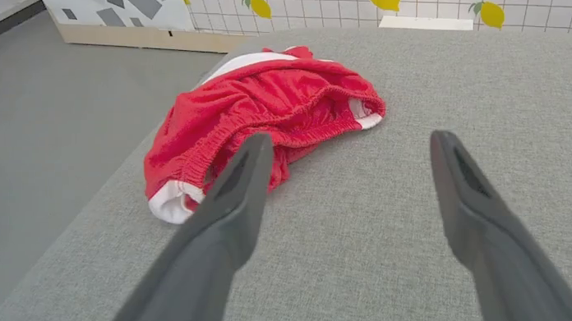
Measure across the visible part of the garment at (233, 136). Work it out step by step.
True span ≈ 18.4 cm
Opposite edges: (146, 191), (343, 67)
Span in pixels = sqrt((343 - 146)^2 + (191 - 67)^2) = 233 px
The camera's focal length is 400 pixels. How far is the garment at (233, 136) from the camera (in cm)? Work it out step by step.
Depth = focal length * true span / span in pixels = 400 * 18.4 / 233 = 31.6 cm
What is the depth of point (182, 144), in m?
0.288
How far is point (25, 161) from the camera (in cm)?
98.7
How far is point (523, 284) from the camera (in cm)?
7.6
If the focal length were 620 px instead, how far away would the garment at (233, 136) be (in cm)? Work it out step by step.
Depth = focal length * true span / span in pixels = 620 * 18.4 / 233 = 49.0 cm
